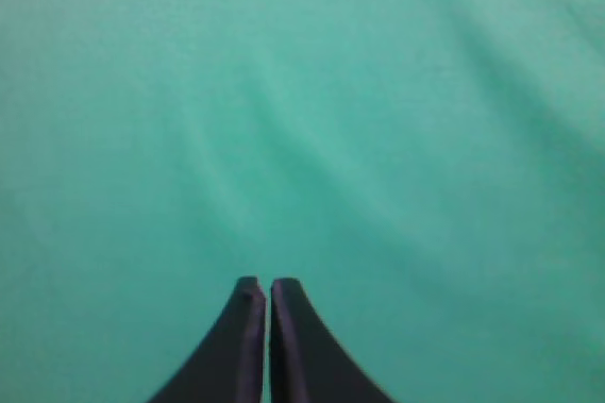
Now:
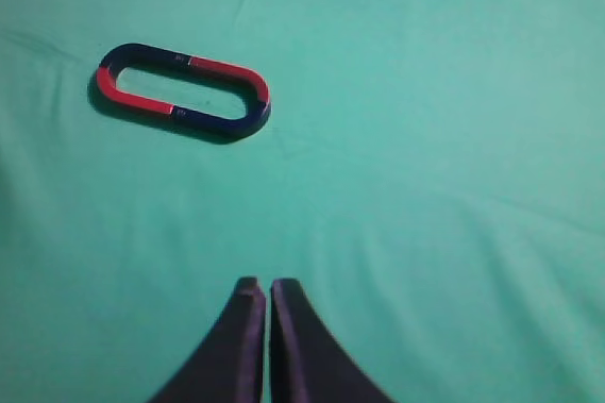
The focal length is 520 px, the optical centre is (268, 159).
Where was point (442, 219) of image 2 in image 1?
[412, 11]
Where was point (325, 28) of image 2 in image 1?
out of view
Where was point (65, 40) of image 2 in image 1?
out of view
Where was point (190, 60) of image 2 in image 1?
out of view
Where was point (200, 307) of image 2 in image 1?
[75, 243]
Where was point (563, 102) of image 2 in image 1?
out of view
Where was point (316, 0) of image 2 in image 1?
out of view
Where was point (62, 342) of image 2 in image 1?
out of view
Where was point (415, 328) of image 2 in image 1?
[400, 190]
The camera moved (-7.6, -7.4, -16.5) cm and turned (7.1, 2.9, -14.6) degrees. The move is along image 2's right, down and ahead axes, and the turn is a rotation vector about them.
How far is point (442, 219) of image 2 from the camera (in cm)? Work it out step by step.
In image 1: (412, 11)
Lens distortion: small
With the camera's turn undone = (412, 11) rotated by (-7.1, -2.9, 14.6) degrees = (405, 115)
Shift in y = 115 - 219 = -104 px
Pixels from centre = 115 - 159 = -44 px
Depth = (focal length * move down - pixels from centre * move ahead) / shift = (520 * (-7.4) - (-44) * (-16.5)) / (-104) = (-3848 - 726) / (-104) = -4574 / (-104) = 44.0 cm
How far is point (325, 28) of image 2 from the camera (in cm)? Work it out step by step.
In image 1: out of view, so can't triangulate
Estimated depth: about 51.0 cm
